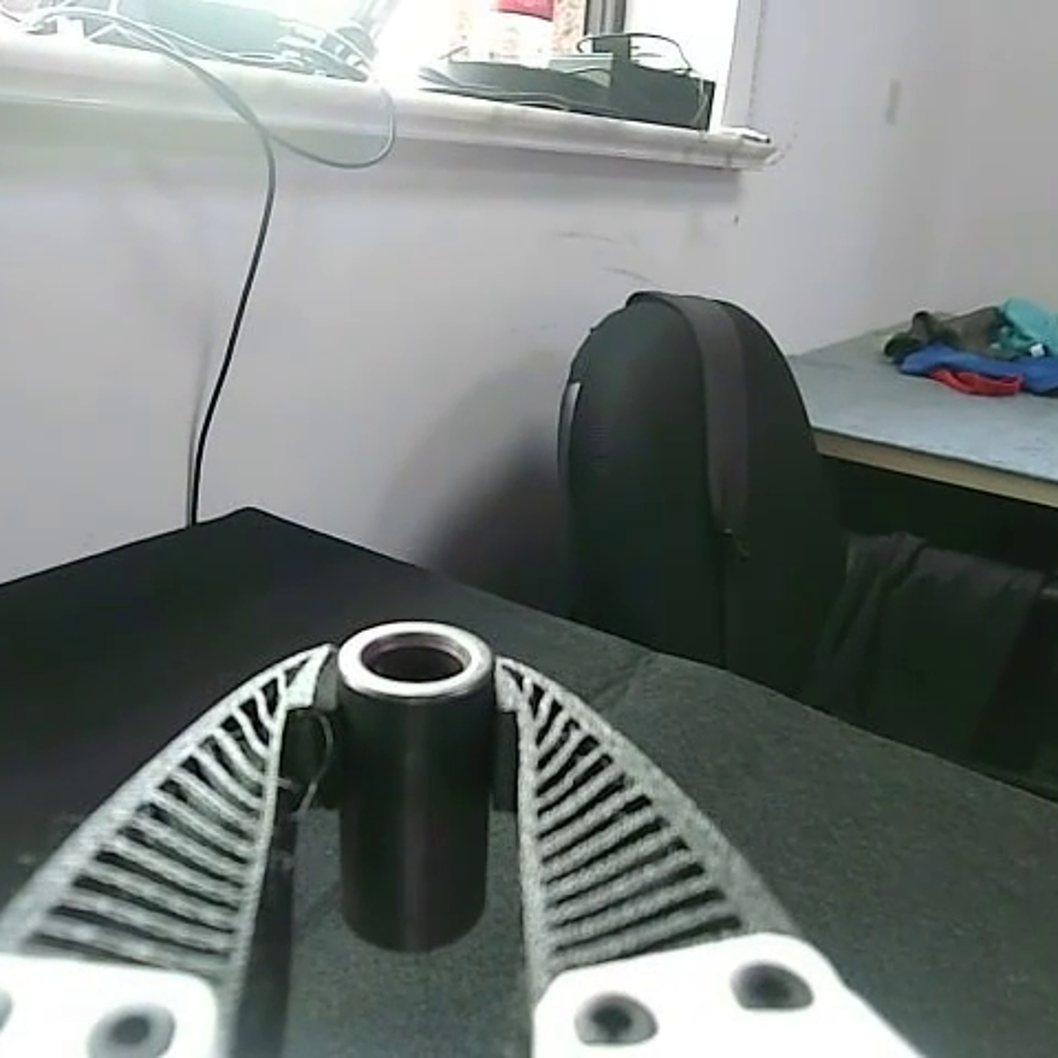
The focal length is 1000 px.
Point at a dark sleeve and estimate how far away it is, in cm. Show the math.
Pixel: (417, 818)
Opposite edges: (399, 950), (420, 622)
Size in pixels = √((420 − 399)² + (950 − 622)²) = 329 px
Physical size ≈ 4.2 cm
Distance = focal length × physical size ÷ size in pixels = 1000 × 4.2 ÷ 329 = 12.8 cm
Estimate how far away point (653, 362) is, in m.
0.643
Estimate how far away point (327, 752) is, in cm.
12.0
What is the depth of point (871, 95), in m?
1.337
